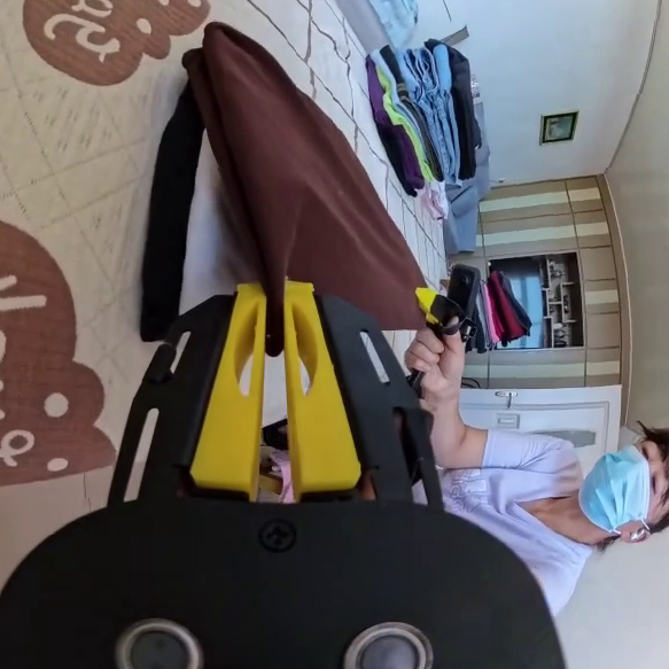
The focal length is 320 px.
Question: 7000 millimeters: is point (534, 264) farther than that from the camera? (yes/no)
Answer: no

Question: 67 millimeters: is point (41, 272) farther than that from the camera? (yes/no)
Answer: yes

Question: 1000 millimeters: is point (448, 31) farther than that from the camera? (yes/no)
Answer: yes

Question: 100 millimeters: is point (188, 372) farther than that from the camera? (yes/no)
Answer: no

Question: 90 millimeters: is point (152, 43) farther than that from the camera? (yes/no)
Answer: yes

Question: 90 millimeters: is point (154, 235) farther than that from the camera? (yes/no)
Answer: yes

